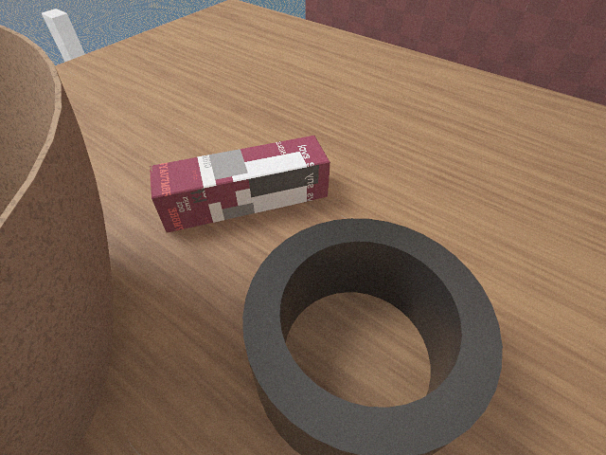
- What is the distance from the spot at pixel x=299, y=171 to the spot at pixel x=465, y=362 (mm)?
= 149
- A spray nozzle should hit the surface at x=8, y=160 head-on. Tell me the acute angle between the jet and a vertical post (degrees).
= 74
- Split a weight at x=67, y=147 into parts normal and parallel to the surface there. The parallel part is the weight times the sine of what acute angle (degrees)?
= 85
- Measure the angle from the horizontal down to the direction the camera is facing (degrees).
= 49
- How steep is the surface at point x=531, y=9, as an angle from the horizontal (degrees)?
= 90
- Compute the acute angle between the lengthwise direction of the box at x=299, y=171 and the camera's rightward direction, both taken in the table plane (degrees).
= 18
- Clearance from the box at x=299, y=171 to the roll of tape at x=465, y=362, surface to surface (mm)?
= 62
